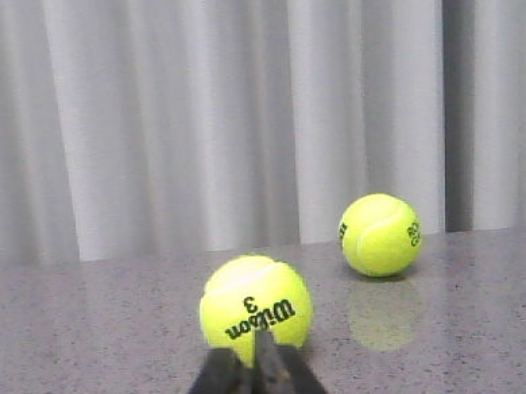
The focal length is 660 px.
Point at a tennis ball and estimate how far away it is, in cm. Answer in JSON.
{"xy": [378, 228], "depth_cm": 51.4}
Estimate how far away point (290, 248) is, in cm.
65.7
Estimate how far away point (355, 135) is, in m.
0.661
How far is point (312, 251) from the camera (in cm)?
63.7
